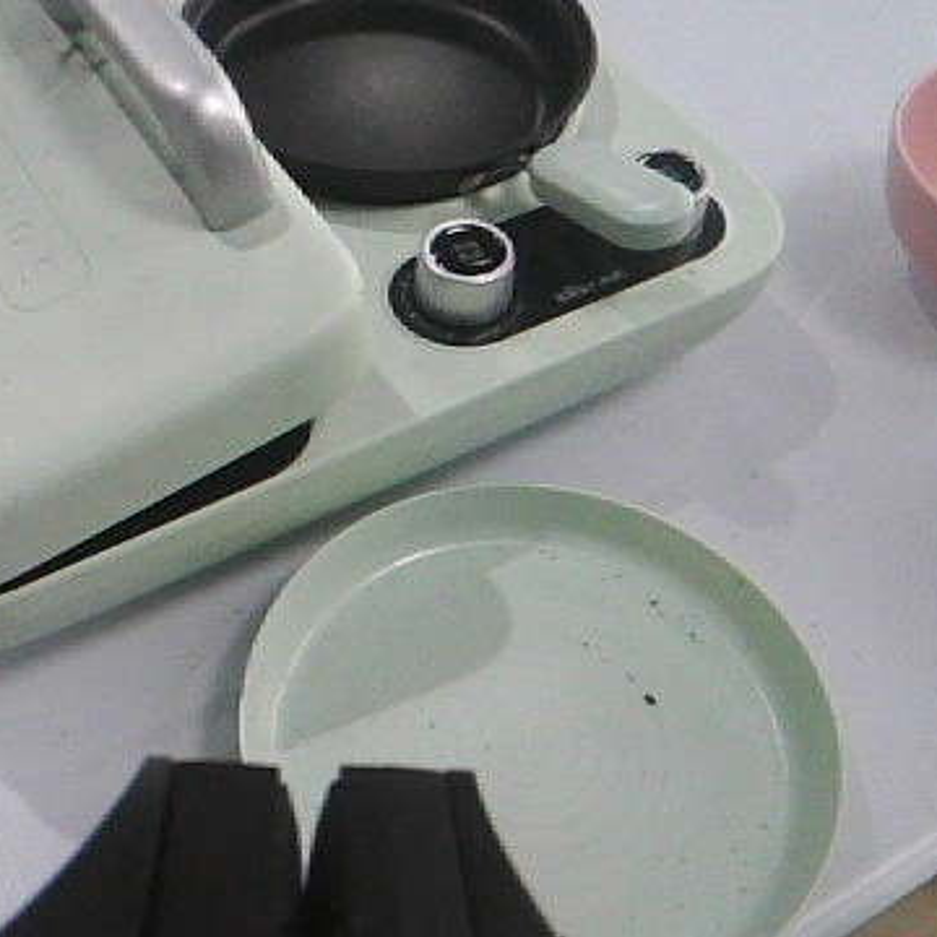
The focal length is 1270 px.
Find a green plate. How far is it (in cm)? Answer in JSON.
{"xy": [545, 638], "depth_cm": 43.2}
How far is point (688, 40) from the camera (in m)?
0.641
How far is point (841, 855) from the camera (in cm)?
39.4
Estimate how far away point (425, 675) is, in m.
0.424
